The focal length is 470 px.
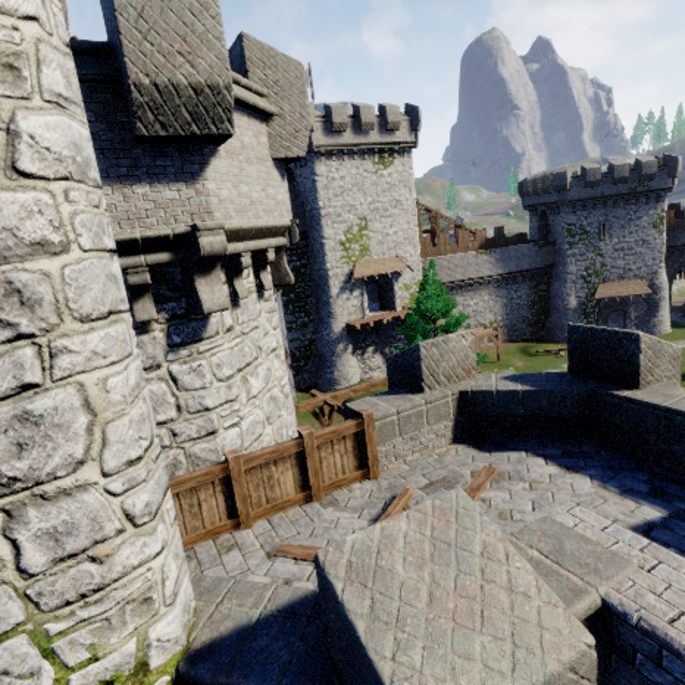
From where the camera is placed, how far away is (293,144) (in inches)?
376

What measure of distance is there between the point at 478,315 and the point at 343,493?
144ft

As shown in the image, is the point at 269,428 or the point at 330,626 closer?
the point at 330,626

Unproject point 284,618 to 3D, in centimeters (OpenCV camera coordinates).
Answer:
(-50, 237, 407)

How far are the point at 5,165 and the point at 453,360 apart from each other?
7.67 meters

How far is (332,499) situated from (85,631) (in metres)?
4.75

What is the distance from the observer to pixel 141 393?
3636 millimetres

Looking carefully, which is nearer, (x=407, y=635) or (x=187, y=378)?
(x=407, y=635)

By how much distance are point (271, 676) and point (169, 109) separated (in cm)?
656

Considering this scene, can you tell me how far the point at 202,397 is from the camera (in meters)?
8.14

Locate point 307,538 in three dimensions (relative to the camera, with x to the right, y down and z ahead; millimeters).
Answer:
(-497, 2789, 6717)

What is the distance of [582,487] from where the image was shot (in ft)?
23.4

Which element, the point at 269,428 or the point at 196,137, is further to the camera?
the point at 269,428

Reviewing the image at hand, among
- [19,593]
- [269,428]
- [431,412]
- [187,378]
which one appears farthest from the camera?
[269,428]

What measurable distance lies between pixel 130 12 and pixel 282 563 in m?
7.33

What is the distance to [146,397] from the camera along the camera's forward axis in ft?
12.2

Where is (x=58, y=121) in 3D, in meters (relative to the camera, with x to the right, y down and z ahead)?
(-1.75, -1.36, 2.88)

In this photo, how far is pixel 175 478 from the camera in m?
6.62

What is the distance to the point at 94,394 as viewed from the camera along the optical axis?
3149mm

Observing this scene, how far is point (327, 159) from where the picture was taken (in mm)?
37610

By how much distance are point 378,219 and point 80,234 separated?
1543 inches

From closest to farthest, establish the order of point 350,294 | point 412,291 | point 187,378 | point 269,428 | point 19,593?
1. point 19,593
2. point 187,378
3. point 269,428
4. point 350,294
5. point 412,291

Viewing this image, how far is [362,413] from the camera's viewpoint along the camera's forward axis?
782cm
